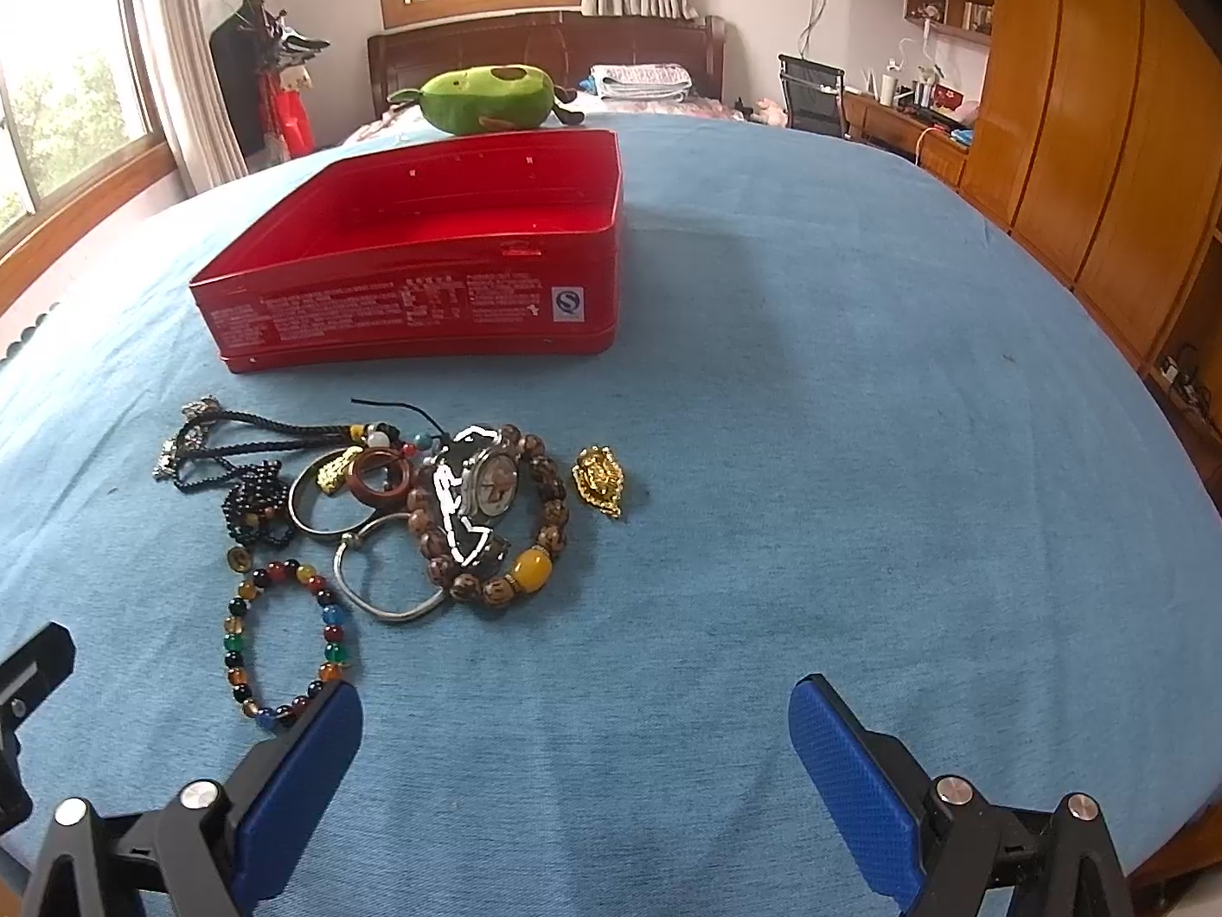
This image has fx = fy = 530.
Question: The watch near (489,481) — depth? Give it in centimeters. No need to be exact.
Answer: 20 cm.

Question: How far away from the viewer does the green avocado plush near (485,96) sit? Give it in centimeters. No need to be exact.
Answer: 51 cm.

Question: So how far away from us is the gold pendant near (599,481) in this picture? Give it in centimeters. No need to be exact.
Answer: 21 cm.

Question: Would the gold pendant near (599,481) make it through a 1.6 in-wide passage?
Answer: Yep.

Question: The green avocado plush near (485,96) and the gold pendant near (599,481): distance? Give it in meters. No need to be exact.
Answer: 0.63 m.

